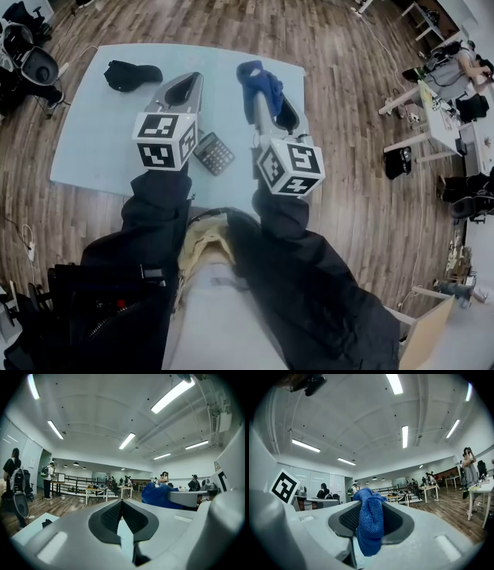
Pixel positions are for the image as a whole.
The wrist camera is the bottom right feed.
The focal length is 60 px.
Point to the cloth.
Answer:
(370,527)

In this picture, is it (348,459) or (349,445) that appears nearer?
(349,445)

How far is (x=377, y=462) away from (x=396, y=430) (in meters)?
2.39

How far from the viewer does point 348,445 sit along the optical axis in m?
2.94

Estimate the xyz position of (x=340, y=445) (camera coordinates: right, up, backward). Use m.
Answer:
(-1.769, 1.515, -2.821)

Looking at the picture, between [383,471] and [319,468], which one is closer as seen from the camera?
[319,468]

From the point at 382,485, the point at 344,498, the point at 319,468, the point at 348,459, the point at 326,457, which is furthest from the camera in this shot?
the point at 382,485

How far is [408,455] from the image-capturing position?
10.705ft

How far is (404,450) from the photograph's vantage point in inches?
134.60

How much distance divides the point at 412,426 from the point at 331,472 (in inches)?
198.75

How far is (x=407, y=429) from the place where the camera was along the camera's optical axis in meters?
1.36

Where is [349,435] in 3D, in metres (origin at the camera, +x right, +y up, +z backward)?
(-1.078, 1.753, -2.353)

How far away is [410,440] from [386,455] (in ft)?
5.97

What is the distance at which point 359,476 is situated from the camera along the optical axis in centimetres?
465.3

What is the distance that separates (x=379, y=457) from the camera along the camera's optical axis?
4.15 meters

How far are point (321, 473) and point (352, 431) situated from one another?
2.75 metres

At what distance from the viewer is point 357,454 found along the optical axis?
12.629 ft

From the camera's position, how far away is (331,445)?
2518 millimetres
